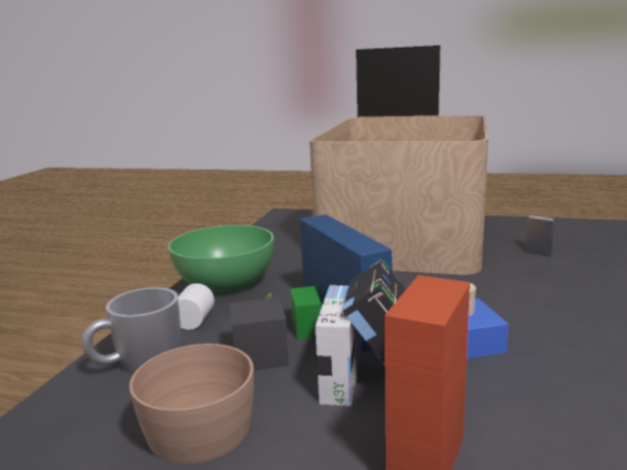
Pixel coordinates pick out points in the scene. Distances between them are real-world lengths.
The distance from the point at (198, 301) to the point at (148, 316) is 11.4 cm.
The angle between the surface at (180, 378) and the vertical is 8 degrees.
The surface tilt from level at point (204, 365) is 84 degrees.
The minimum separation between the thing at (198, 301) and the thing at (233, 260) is 1.2 cm.
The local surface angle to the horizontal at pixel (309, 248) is 90 degrees.
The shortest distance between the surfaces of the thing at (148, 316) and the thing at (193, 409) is 5.7 cm.
